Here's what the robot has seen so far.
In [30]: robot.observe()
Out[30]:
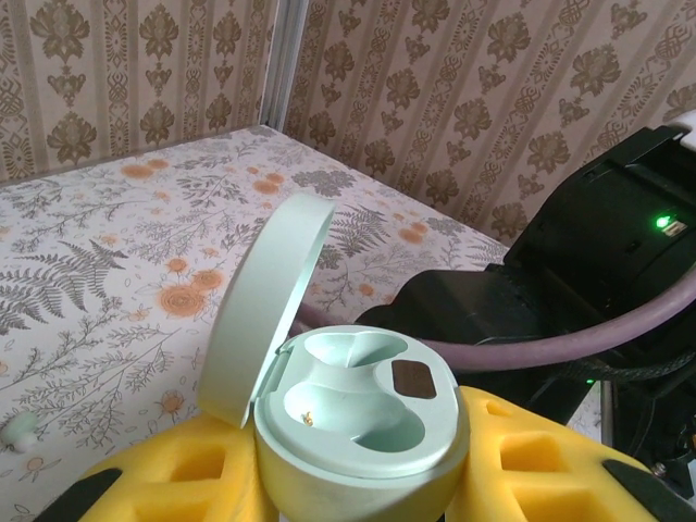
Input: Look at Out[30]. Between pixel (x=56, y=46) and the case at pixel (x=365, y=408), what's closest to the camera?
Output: the case at pixel (x=365, y=408)
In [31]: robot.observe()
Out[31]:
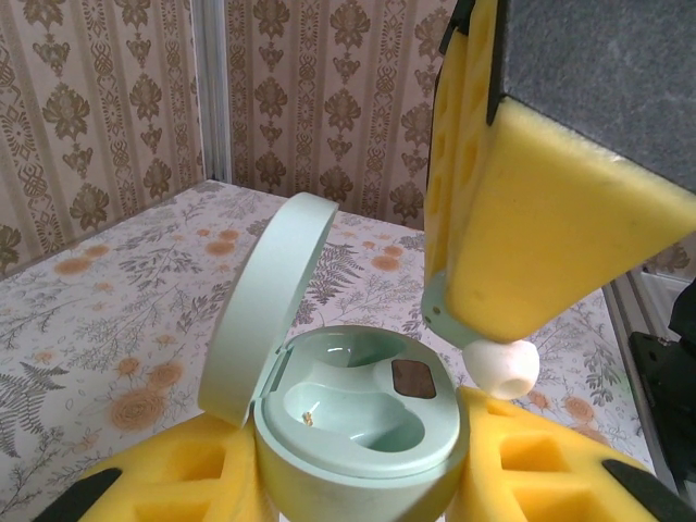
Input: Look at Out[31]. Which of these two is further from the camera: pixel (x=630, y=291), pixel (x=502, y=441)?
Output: pixel (x=630, y=291)
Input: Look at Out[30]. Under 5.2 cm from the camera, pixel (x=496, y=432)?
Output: no
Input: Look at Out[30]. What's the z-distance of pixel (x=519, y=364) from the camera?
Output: 12.3 cm
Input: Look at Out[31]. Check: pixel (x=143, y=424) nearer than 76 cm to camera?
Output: yes
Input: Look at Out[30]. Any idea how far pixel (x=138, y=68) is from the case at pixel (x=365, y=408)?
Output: 68.8 cm
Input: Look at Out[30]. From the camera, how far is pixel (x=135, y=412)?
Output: 32.2 cm
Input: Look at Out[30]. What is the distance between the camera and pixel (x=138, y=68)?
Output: 60.9 cm
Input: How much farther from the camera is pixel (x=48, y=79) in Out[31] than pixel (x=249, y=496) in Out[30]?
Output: 46.8 cm
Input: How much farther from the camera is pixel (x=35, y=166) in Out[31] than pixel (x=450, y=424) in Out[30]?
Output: 46.6 cm
